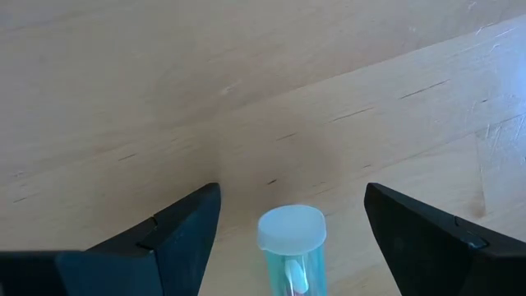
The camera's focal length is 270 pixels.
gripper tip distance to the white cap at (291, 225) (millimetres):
11
